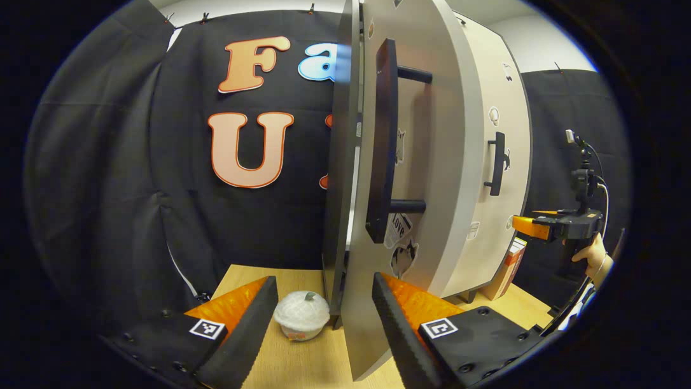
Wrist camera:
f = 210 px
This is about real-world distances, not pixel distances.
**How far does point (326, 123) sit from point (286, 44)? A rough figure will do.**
~0.40 m.

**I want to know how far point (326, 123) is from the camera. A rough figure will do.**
~0.64 m.

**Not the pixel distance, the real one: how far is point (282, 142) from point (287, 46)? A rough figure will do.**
~0.43 m.

